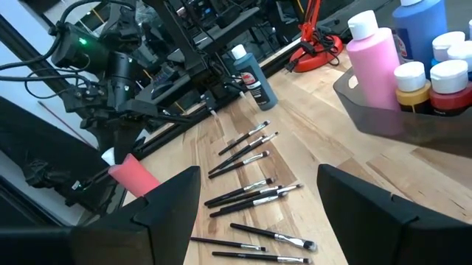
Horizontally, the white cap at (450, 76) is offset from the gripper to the right.
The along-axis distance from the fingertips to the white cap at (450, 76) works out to 135 mm.
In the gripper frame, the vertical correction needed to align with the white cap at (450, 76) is 26 mm up.
